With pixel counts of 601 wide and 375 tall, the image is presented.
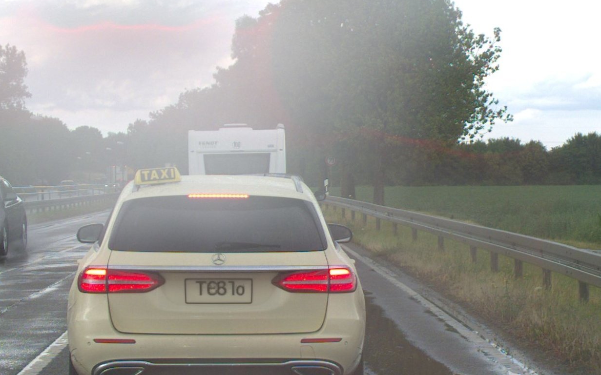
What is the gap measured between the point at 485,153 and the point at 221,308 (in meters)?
62.5

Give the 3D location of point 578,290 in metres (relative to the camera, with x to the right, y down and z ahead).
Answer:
(3.11, 1.15, 18.69)

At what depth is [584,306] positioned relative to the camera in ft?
53.9

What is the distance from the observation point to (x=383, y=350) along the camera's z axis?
9452mm

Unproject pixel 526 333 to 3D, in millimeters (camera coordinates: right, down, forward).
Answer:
(2060, 1323, 15261)

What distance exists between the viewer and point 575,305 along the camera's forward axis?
16354 mm

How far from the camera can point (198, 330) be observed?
9.49 metres

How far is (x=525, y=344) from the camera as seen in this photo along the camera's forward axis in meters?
14.5

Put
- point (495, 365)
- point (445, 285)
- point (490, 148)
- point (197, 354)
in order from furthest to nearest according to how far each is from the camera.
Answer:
point (490, 148)
point (445, 285)
point (495, 365)
point (197, 354)

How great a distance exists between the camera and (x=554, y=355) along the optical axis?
13.4m

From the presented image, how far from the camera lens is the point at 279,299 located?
9563 mm

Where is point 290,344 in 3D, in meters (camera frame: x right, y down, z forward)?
(-0.06, 0.89, 9.59)

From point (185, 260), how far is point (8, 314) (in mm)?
9086

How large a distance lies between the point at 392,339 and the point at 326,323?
40 cm

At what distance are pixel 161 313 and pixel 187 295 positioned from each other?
0.18 m

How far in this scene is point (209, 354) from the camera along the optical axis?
9431 mm

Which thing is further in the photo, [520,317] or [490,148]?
[490,148]

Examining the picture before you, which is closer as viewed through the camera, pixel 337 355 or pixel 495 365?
pixel 337 355

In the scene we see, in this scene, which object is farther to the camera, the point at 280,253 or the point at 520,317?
the point at 520,317

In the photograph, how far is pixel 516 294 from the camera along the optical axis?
1816cm

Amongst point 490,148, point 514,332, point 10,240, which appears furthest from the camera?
point 490,148

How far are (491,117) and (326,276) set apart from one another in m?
62.9

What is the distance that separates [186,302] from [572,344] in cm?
495
